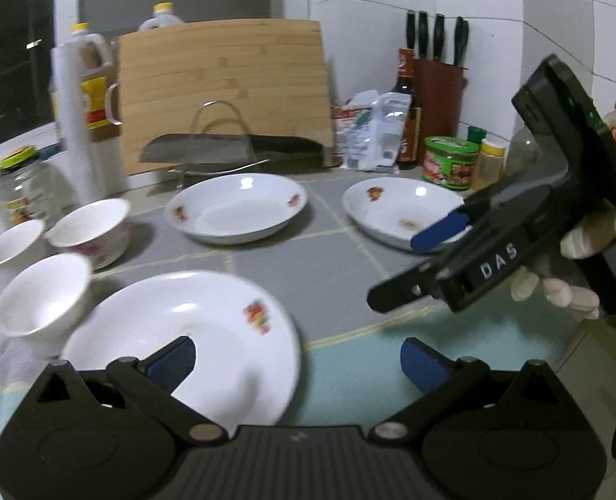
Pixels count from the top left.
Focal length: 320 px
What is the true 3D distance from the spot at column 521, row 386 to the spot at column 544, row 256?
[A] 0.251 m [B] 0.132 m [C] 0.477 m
[B]

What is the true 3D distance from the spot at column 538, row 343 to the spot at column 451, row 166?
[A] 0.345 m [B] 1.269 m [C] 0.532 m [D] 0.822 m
[A]

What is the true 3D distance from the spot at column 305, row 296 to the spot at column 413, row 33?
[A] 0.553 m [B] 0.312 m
[A]

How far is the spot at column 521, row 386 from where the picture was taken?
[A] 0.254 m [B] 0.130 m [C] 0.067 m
[C]

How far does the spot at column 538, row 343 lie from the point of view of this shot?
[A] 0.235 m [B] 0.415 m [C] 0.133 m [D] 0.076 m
[A]

